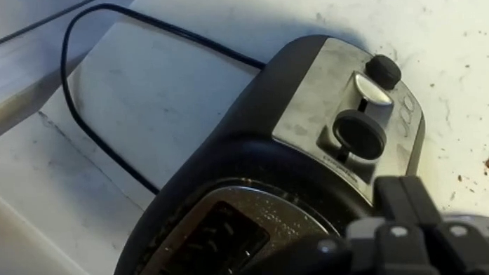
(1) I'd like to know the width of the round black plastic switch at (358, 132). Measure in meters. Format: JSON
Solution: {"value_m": 0.024}
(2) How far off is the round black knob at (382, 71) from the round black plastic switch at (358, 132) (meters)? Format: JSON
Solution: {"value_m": 0.096}
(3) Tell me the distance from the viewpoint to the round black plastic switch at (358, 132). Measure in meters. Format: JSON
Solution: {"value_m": 0.314}
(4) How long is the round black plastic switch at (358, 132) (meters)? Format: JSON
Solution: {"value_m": 0.035}
